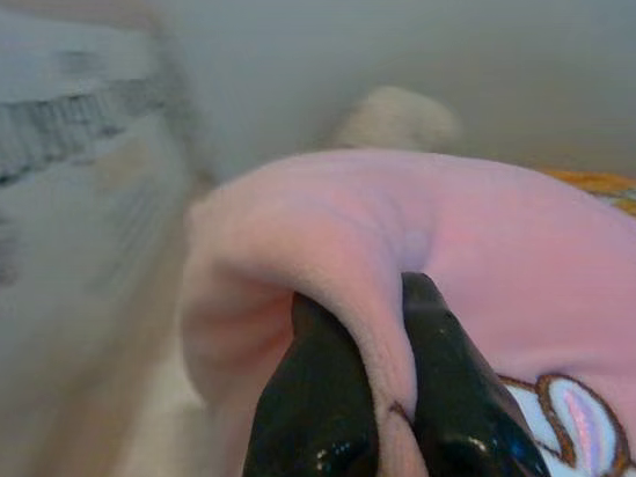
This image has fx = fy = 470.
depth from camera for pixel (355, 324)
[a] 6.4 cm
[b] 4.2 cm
a
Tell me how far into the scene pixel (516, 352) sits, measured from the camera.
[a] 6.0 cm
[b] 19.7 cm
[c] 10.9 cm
c
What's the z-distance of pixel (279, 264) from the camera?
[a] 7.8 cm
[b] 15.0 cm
a
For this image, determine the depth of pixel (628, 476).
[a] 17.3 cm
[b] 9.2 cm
b
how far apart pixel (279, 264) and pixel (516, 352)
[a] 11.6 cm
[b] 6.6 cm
b
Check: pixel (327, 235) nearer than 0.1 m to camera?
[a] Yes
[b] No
a
